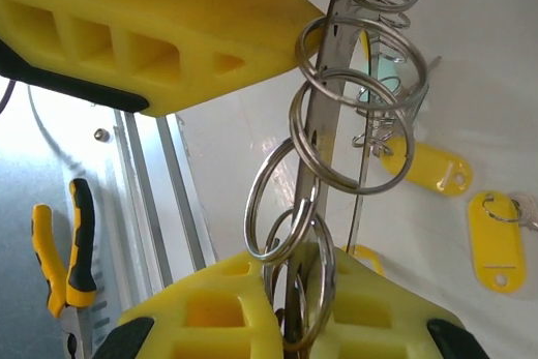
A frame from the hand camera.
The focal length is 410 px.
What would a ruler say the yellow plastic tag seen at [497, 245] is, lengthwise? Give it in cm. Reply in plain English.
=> Maybe 4.8 centimetres.
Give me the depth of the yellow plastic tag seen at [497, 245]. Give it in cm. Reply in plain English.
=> It's about 20.0 centimetres away.
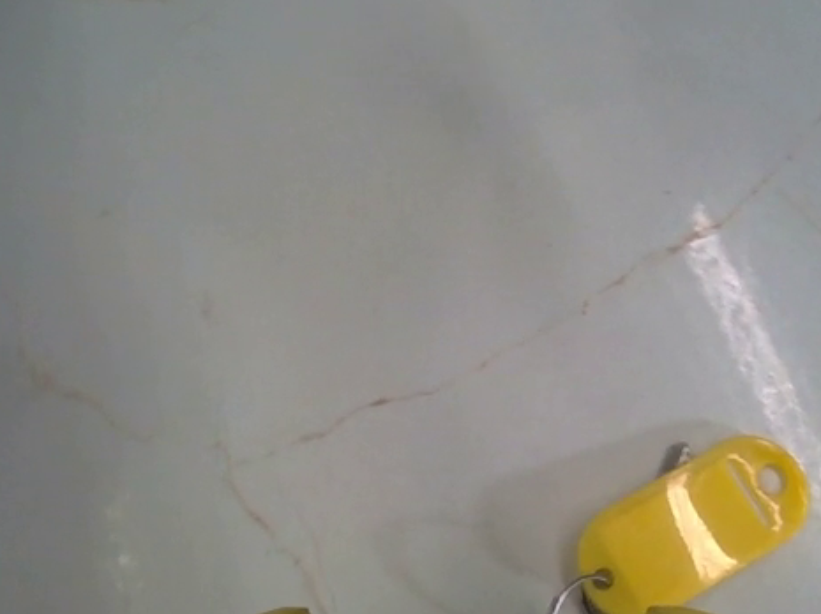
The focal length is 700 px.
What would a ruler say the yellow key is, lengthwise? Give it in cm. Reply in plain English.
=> Maybe 4.9 centimetres.
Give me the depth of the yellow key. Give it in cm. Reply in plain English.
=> It's about 13.1 centimetres away.
